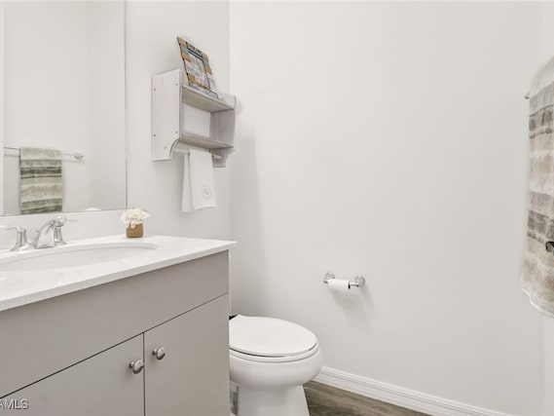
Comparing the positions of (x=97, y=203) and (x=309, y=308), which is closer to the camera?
(x=97, y=203)

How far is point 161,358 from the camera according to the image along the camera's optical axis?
79 cm

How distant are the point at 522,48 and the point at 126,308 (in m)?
1.77

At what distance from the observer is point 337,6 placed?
1.68 m

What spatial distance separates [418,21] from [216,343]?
1.69 m

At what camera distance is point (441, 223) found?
1473 millimetres

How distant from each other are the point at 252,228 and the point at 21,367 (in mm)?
1463

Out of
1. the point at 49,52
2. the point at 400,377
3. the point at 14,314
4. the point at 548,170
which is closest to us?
the point at 14,314

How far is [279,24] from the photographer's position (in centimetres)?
185

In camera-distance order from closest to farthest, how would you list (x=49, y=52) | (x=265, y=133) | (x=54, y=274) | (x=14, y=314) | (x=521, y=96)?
(x=14, y=314)
(x=54, y=274)
(x=49, y=52)
(x=521, y=96)
(x=265, y=133)

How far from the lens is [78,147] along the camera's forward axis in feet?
3.84

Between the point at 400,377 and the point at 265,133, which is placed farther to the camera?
the point at 265,133

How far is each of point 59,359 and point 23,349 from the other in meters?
0.07

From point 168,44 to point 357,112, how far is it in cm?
103

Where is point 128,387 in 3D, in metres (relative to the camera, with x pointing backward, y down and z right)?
(-0.72, 0.42, -0.35)

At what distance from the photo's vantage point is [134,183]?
4.49 ft

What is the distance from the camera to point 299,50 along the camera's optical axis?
1.79 meters

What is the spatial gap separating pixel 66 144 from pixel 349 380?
5.73 ft

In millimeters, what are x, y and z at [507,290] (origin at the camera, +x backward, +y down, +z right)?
(-1357, 361, 1008)

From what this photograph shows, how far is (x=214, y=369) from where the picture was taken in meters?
1.00

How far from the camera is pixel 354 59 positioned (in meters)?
1.65

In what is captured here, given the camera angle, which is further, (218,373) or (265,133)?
(265,133)

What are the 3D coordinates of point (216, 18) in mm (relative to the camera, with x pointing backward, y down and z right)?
(-1896, -1168, -374)
